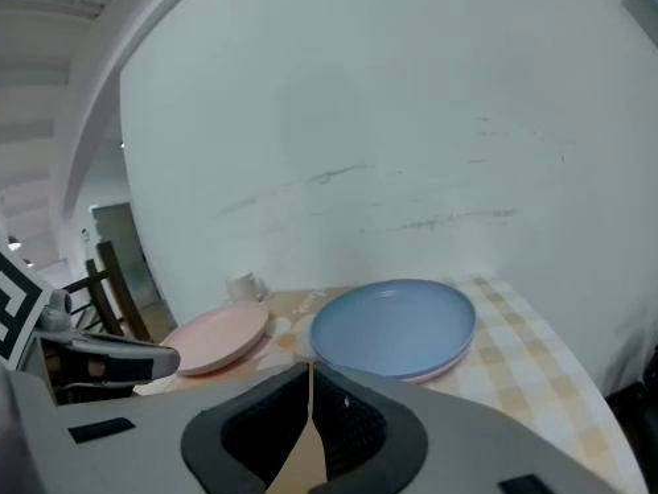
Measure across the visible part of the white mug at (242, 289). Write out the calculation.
Physical span: about 9.2 cm
Opposite edges: (228, 294), (259, 284)
Apparent span = sqrt((259 - 228)^2 + (294 - 284)^2) = 33 px
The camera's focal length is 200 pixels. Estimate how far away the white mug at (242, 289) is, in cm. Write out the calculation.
Distance = focal length * physical span / apparent span = 200 * 9.2 / 33 = 55.8 cm
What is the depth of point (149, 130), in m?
0.618
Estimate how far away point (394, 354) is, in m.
0.255
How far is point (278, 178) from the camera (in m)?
0.497
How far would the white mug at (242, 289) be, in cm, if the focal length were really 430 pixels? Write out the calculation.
Distance = focal length * physical span / apparent span = 430 * 9.2 / 33 = 119.9 cm
